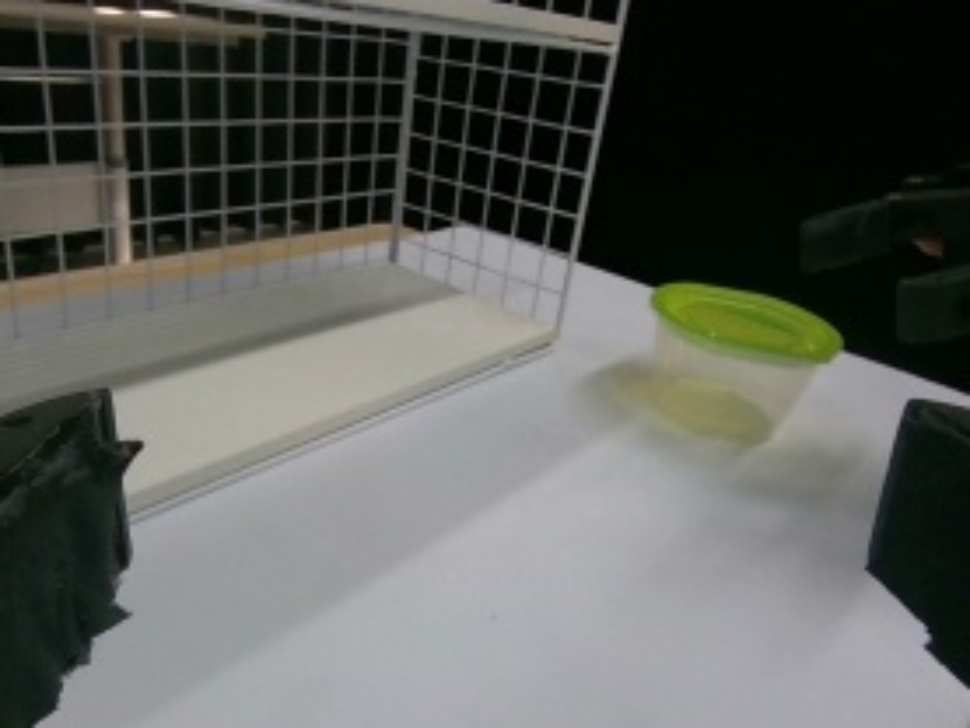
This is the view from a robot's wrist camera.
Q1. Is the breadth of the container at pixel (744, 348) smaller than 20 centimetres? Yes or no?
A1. yes

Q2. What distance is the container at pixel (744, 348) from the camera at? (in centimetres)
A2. 37.9 centimetres

